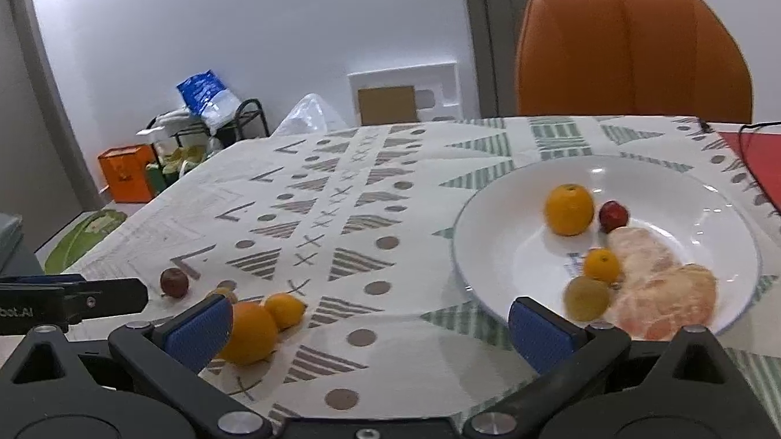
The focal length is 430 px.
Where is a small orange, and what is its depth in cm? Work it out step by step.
Position in the image: (285, 311)
Opposite edges: (277, 294), (297, 325)
Size in pixels = sqrt((297 - 277)**2 + (325 - 294)**2) = 37 px
Actual size ~ 2.4 cm
Distance from the camera = focal length * actual size / size in pixels = 430 * 2.4 / 37 = 27.9 cm
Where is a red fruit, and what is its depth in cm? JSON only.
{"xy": [612, 216], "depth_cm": 27.0}
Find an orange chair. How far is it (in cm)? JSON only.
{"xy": [631, 54], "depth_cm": 64.9}
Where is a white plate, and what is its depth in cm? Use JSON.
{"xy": [495, 253], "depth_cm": 27.7}
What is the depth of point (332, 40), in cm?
174.0
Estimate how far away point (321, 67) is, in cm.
181.6
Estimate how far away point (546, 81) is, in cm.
64.0
